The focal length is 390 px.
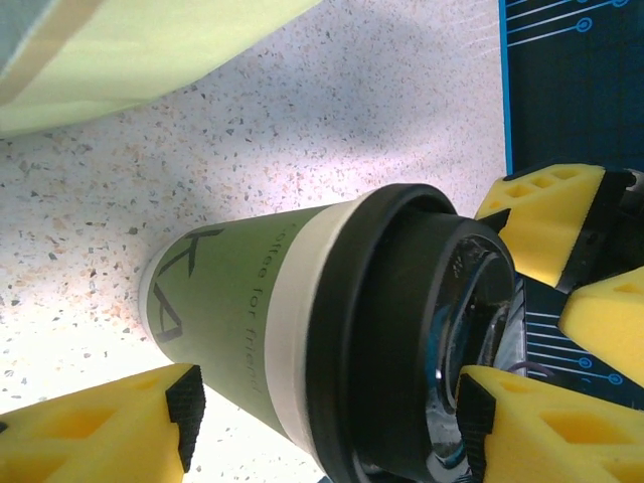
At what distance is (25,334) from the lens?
136 mm

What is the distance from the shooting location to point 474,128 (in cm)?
46.4

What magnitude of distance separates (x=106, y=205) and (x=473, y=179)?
1.352ft

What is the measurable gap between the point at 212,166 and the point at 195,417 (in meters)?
0.13

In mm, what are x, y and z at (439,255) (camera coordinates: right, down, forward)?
(26, 3, 86)

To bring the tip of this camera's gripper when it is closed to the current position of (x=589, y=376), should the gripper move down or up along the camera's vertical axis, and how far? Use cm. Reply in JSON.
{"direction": "down", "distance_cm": 18.1}

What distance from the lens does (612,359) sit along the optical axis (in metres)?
0.11

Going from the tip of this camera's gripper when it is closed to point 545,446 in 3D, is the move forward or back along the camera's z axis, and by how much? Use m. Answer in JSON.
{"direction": "back", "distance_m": 0.036}

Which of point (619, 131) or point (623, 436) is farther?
point (619, 131)

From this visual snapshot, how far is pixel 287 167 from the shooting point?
232 millimetres

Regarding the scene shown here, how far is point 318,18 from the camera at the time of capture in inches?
9.84

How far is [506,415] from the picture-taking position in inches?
2.68

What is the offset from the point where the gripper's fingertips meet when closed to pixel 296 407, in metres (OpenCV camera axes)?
(-0.007, 0.003, -0.005)

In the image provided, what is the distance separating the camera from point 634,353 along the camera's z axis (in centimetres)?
10.9

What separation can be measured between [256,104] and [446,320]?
0.549ft

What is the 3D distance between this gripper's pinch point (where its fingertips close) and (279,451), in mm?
166

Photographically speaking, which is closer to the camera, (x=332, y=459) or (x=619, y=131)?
(x=332, y=459)

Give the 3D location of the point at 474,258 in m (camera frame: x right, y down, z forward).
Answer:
(0.039, 0.004, 0.100)

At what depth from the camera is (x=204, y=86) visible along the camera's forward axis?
18.8 centimetres

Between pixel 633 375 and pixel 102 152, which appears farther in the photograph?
pixel 102 152

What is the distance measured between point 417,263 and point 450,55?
0.40 meters

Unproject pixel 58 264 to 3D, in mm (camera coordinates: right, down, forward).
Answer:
(-97, 9, 143)

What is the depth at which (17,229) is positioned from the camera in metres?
0.13

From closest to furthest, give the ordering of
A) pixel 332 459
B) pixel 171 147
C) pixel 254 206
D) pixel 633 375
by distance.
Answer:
1. pixel 332 459
2. pixel 633 375
3. pixel 171 147
4. pixel 254 206

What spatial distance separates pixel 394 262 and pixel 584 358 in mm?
683

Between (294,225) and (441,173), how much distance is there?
0.32m

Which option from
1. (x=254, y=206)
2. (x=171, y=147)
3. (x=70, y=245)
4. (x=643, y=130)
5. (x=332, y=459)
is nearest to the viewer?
(x=332, y=459)
